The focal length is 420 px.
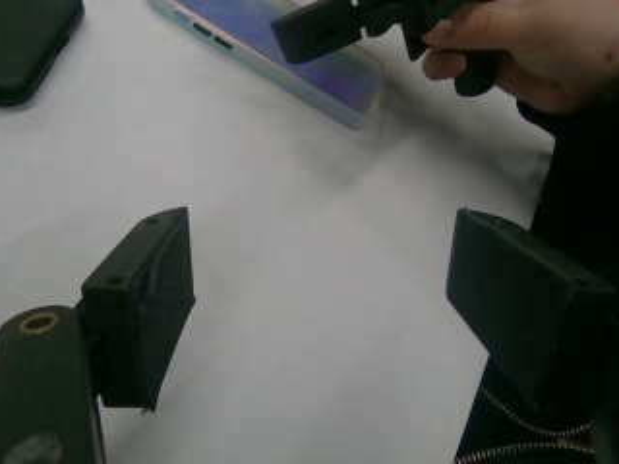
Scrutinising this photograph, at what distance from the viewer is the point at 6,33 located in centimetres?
15.9

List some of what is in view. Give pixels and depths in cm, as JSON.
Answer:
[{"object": "iridescent case", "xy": [254, 37], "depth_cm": 24.2}]

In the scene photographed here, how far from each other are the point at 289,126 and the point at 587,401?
0.607 ft

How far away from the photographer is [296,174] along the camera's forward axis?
21.4 centimetres

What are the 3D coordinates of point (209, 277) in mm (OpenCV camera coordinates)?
(-40, 18, 164)

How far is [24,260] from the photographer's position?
133 millimetres

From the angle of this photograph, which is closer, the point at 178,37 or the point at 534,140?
the point at 178,37

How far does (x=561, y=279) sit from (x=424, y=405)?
0.132 meters

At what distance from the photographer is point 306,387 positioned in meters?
0.162

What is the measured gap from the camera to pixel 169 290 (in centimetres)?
8.6

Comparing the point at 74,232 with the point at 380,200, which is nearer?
the point at 74,232

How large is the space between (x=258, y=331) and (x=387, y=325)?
66 mm

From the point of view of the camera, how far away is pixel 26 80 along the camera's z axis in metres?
0.155

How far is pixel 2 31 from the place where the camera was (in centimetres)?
15.8

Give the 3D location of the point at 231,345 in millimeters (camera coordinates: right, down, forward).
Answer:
(-29, 42, 155)

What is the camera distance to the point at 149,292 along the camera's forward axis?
0.245ft

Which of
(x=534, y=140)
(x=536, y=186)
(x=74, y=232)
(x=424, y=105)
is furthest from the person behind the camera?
(x=534, y=140)
